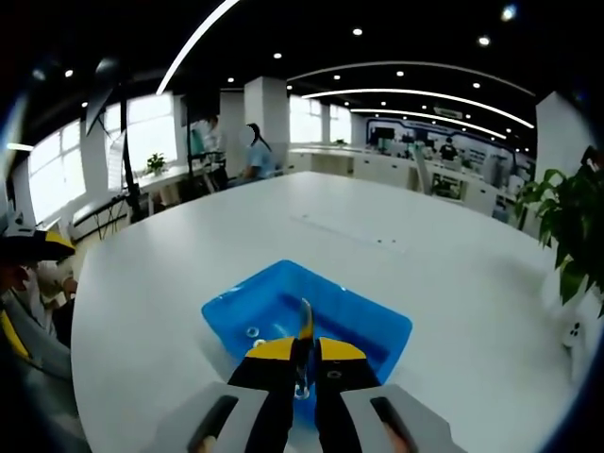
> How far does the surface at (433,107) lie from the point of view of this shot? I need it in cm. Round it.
Approx. 345 centimeters
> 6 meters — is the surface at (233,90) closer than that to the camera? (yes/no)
Yes
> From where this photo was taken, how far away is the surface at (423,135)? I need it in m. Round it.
Approx. 3.95 meters
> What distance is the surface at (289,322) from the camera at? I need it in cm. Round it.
Approx. 22 centimeters
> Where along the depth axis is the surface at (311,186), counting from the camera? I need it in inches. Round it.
Approx. 31 inches
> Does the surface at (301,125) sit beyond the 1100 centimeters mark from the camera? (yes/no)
No
